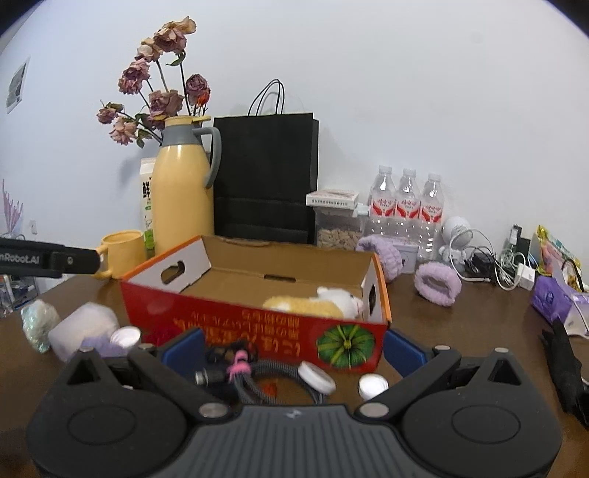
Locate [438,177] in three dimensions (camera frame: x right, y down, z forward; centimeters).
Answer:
(35.0, -21.4, 57.6)

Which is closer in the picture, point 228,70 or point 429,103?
point 429,103

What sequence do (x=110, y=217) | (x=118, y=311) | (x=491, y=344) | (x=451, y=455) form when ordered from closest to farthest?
(x=451, y=455)
(x=491, y=344)
(x=118, y=311)
(x=110, y=217)

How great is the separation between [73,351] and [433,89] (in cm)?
86.4

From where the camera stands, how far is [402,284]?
0.51 meters

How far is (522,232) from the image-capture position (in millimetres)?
582

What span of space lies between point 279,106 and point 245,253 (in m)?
0.42

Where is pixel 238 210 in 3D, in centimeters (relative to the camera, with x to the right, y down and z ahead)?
(-13.5, -13.0, 63.6)

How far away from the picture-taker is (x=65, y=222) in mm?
955

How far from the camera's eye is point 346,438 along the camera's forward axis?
0.153 ft

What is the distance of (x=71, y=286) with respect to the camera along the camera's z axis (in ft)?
1.37

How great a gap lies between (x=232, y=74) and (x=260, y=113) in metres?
0.16

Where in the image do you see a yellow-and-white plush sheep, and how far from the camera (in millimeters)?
(316,303), 305 millimeters

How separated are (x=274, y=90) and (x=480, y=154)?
0.57 metres

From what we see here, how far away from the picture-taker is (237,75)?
2.021ft

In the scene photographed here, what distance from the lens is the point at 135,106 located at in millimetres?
703

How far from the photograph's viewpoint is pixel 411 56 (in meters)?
0.50

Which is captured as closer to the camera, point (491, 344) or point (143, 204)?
point (491, 344)
